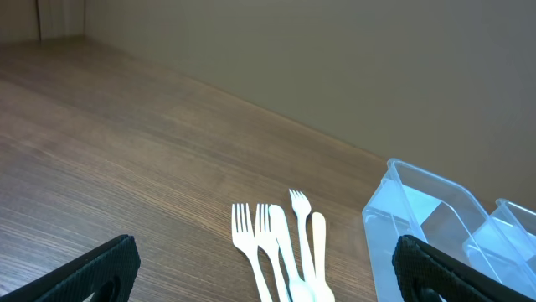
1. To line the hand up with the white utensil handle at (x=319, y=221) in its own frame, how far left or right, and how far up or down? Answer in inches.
It's 2.7 inches right and 6.9 inches down.
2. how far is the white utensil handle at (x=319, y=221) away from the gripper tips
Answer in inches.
It measures 11.4 inches.
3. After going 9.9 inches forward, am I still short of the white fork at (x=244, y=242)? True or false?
False.
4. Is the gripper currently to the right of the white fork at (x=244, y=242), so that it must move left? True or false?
True.
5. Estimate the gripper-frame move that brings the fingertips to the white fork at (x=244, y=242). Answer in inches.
You'd move 1.0 inches left, 6.0 inches down and 6.2 inches forward.
